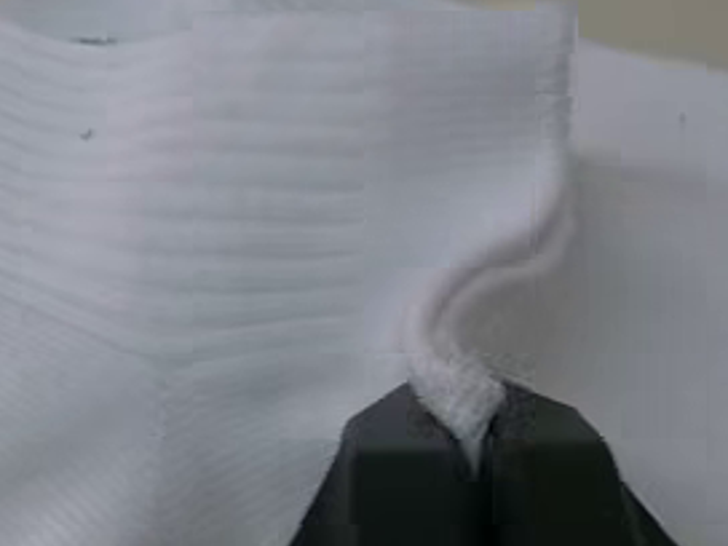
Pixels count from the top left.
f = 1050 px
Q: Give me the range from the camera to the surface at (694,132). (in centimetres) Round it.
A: Approximately 13cm.
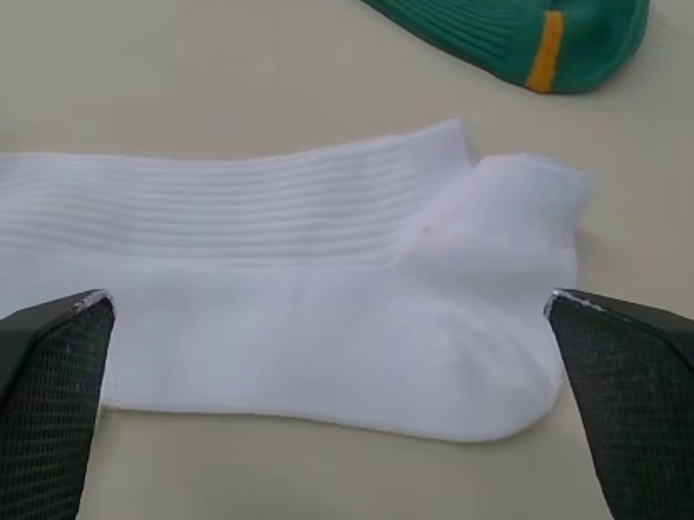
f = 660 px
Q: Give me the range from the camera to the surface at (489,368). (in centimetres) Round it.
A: Approximately 17cm.
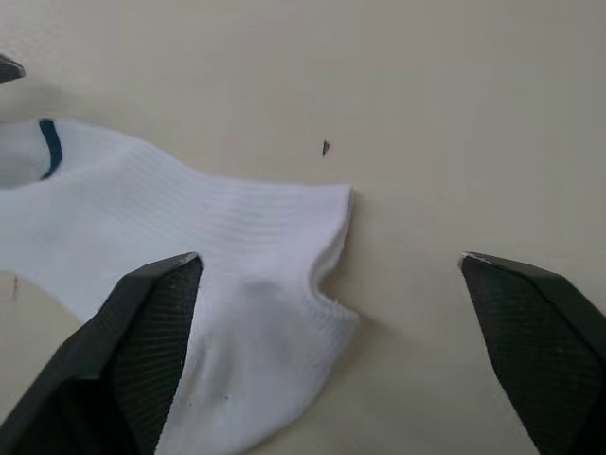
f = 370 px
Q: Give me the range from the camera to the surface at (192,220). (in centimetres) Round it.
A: Approximately 15cm.
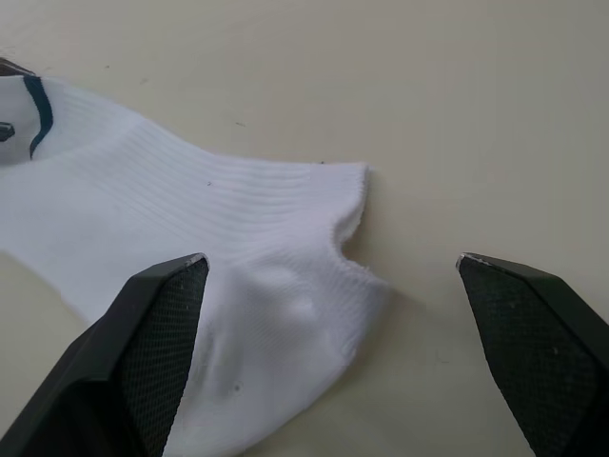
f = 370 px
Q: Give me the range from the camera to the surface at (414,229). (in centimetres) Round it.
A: Approximately 11cm.
